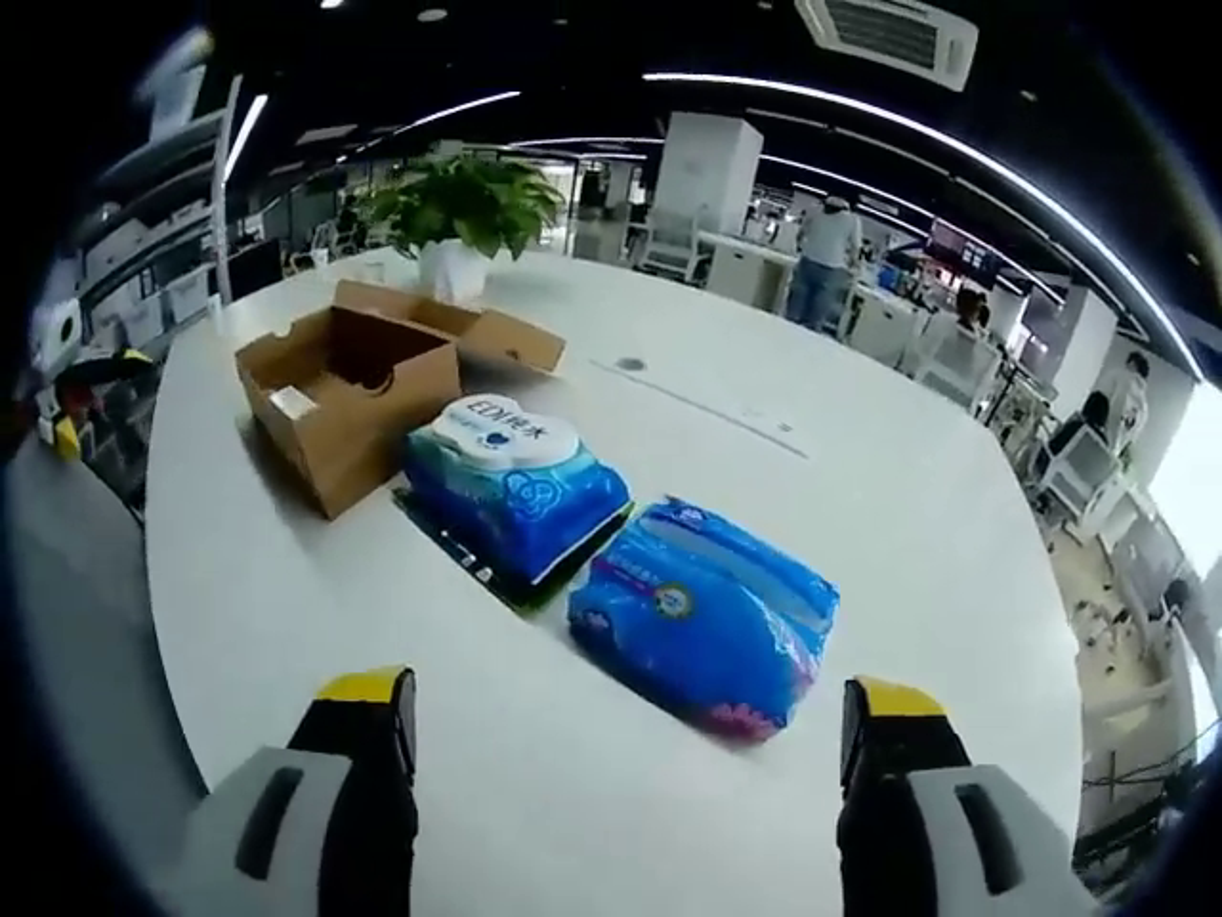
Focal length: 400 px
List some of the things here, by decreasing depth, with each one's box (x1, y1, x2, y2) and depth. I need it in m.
- office chair: [332, 231, 359, 260], 4.081 m
- office chair: [638, 210, 703, 285], 2.866 m
- white desk: [699, 231, 798, 313], 2.691 m
- green potted plant: [369, 155, 563, 304], 0.528 m
- brown cardboard box: [237, 281, 563, 520], 0.378 m
- blue plastic package: [403, 394, 630, 583], 0.222 m
- blue plastic package: [569, 499, 838, 741], 0.182 m

